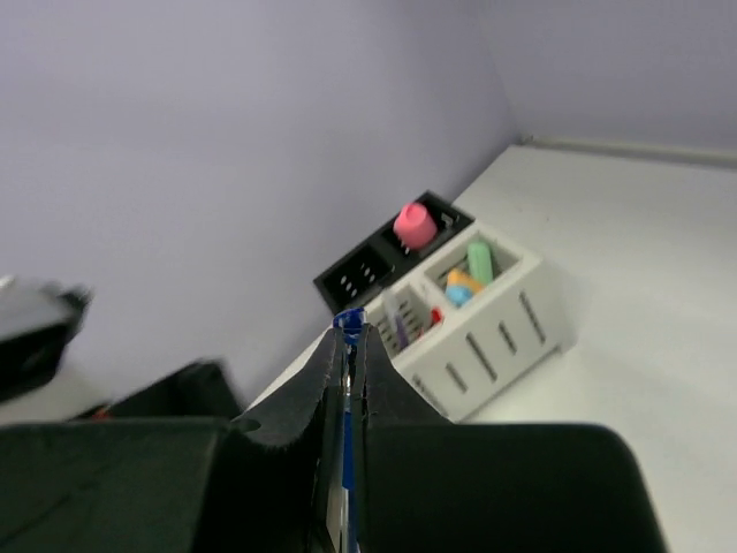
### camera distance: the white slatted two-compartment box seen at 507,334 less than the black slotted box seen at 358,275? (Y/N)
Y

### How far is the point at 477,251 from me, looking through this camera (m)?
0.467 metres

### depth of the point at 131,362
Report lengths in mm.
593 millimetres

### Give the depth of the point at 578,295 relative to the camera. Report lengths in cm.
51.5 centimetres

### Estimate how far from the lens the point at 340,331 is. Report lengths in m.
0.139 metres

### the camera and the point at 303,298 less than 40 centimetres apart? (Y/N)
N

